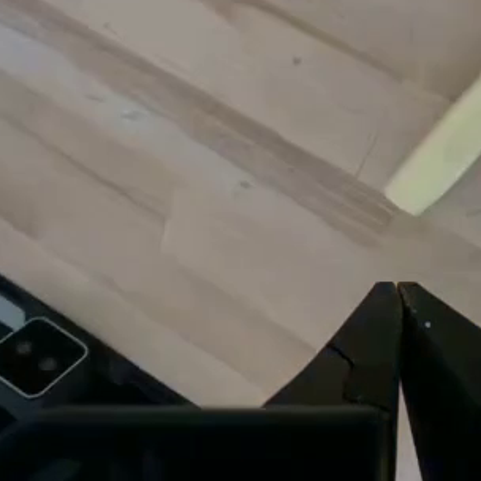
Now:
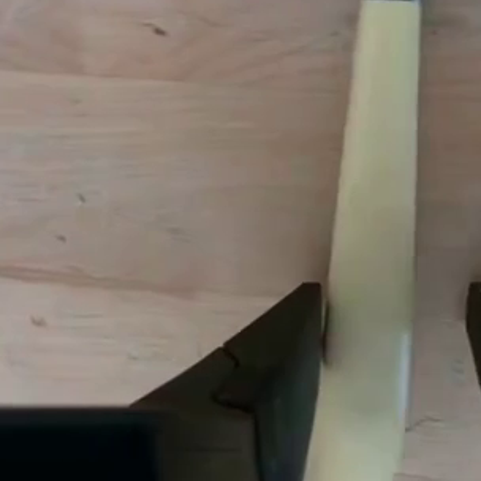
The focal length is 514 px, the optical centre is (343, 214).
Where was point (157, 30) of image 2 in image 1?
out of view
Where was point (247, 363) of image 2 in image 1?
on the gripper
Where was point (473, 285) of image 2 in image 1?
on the gripper
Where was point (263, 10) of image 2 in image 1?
out of view
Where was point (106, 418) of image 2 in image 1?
on the gripper
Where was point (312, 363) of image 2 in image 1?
on the gripper
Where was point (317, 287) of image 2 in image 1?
on the gripper
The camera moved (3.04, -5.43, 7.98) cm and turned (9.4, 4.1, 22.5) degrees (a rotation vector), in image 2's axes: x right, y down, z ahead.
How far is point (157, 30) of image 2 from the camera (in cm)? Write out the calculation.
In image 1: out of view, so can't triangulate
Estimated depth ≈ 9.6 cm
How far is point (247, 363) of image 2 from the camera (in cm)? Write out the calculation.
In image 1: it moves with the camera, so can't triangulate
Estimated depth ≈ 6.8 cm
